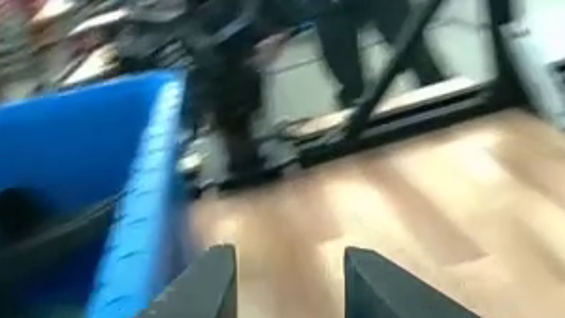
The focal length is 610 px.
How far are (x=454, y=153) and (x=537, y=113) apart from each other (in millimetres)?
132

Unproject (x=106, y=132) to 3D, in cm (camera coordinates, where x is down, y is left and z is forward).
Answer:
(-2.5, 16.9, 57.5)

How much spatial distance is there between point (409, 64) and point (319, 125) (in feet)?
0.478

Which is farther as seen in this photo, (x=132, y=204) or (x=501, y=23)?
(x=501, y=23)

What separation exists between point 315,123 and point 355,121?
0.063 metres

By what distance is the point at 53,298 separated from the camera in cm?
55.2

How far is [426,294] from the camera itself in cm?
8.7

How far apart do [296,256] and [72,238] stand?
22.1cm

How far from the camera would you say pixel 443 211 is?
24.08 inches

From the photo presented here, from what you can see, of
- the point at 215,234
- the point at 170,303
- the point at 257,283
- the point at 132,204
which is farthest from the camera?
the point at 215,234

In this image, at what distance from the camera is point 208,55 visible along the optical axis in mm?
651

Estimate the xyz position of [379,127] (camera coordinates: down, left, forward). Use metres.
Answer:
(-0.042, -0.125, 0.810)

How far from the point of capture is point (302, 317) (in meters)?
0.511

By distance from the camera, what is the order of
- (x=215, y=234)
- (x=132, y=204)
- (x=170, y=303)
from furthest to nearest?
(x=215, y=234), (x=132, y=204), (x=170, y=303)

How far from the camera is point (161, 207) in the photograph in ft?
0.961

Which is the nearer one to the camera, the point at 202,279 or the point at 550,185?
the point at 202,279

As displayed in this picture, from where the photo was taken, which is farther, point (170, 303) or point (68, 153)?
point (68, 153)

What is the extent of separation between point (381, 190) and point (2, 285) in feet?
1.312

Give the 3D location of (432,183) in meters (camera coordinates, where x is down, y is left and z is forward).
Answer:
(0.027, -0.161, 0.673)

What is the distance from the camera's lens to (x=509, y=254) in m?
0.520

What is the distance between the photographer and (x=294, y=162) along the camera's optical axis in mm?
794

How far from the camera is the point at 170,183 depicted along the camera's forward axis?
34.2 centimetres

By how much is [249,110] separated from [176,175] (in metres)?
0.413
